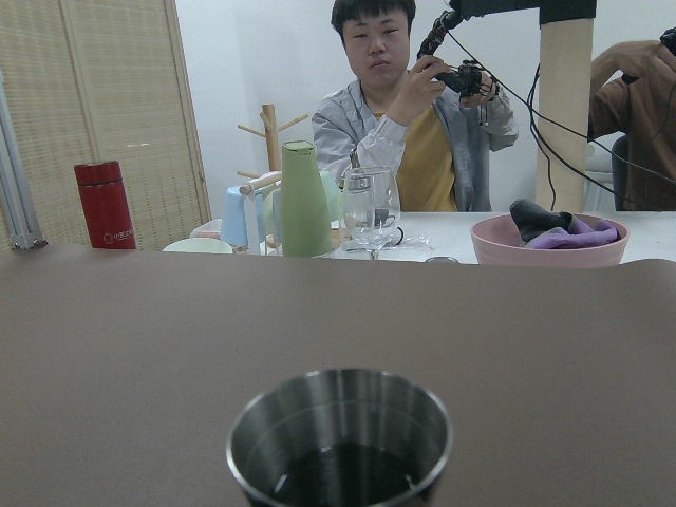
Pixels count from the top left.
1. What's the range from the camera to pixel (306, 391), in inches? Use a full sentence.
The range from the camera to pixel (306, 391) is 4.9 in.
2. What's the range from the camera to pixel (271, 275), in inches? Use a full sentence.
The range from the camera to pixel (271, 275) is 21.9 in.
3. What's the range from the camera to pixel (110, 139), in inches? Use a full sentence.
The range from the camera to pixel (110, 139) is 63.0 in.
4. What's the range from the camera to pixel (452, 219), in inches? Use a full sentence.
The range from the camera to pixel (452, 219) is 45.1 in.
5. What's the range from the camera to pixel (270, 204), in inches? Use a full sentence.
The range from the camera to pixel (270, 204) is 31.3 in.
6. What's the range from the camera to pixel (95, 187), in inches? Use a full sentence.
The range from the camera to pixel (95, 187) is 28.6 in.
